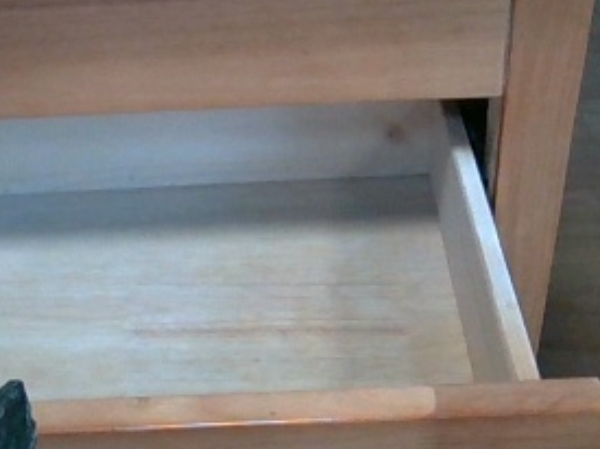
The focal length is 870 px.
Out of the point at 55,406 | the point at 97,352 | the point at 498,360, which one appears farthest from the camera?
the point at 97,352

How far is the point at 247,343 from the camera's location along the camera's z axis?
17.71 inches

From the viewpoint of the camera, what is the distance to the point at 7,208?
0.546 meters

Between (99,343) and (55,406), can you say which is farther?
(99,343)

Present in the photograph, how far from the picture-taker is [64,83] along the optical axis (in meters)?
0.414

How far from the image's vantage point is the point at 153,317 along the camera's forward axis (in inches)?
18.40

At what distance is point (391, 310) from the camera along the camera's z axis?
1.516 ft

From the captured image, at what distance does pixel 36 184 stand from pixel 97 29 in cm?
18.5

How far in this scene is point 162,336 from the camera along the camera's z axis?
1.501 ft

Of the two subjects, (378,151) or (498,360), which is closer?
(498,360)

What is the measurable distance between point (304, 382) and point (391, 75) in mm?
155

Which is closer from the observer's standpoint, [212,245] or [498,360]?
[498,360]

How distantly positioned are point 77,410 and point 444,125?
269 mm

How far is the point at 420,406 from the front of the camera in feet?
0.907

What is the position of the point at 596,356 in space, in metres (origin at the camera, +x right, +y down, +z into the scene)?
(0.281, 0.125, 0.822)

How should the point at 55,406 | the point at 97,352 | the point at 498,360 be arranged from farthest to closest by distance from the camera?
the point at 97,352
the point at 498,360
the point at 55,406

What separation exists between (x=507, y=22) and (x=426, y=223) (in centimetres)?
15.1

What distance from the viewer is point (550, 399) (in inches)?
10.80

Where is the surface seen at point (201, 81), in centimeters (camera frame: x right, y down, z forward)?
(-4.7, -6.8, 41.4)

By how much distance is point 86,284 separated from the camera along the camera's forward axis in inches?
19.26

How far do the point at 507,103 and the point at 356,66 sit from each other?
0.077 metres

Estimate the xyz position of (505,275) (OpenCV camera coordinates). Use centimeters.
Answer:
(8.9, 2.2, 37.6)

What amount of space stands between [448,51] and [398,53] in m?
0.023
